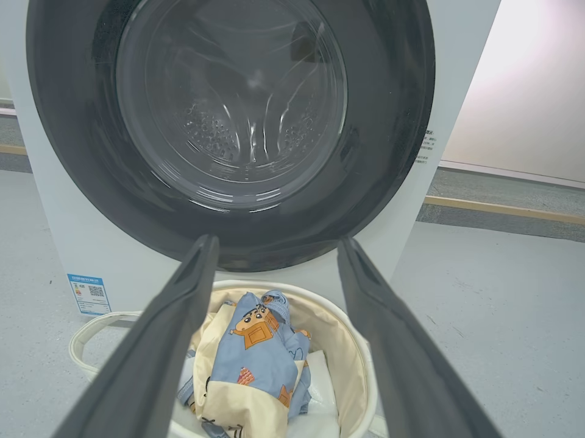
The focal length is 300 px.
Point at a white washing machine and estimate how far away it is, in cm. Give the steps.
Location: (236, 119)
Edges: (29, 157), (440, 157)
Size in the image = 440 − 29 = 411 px
Real size ≈ 59.4 cm
Depth = focal length × real size ÷ size in the image = 300 × 59.4 ÷ 411 = 43.4 cm
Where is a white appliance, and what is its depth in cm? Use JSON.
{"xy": [114, 266], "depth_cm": 54.1}
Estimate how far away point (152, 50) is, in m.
0.377
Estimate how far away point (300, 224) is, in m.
0.453
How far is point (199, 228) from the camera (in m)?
0.454
